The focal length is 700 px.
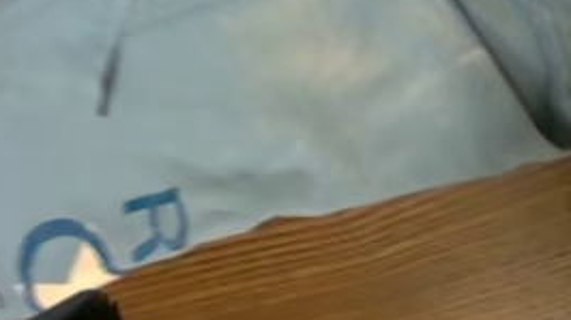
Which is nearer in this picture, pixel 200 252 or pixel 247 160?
pixel 247 160

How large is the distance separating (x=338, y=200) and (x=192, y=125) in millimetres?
68

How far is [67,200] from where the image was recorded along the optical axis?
1.093ft

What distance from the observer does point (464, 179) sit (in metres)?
0.262

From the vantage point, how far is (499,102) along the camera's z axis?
0.247m

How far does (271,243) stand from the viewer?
0.302 metres

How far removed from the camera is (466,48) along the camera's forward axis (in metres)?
0.246

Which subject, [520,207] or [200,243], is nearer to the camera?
[520,207]

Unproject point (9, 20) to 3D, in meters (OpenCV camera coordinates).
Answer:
(-0.114, -0.060, 0.318)

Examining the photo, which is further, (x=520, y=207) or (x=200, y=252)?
(x=200, y=252)

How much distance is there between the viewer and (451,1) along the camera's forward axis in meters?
0.244

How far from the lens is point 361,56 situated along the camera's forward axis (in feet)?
0.861

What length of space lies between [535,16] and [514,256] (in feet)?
0.307

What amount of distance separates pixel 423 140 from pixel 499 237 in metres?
0.048

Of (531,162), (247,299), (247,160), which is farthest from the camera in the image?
(247,299)

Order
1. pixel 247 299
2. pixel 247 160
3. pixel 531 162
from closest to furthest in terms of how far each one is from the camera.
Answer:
pixel 531 162
pixel 247 160
pixel 247 299

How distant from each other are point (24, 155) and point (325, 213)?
0.455 ft

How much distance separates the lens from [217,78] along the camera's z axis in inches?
11.34

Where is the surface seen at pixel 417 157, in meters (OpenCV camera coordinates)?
(0.051, -0.001, 0.265)

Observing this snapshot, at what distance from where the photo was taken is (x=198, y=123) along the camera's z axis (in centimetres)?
29.7

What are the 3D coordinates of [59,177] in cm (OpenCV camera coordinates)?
(-9.5, 0.6, 33.1)

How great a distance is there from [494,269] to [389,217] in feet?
0.150

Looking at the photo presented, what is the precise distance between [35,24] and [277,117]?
4.45 inches
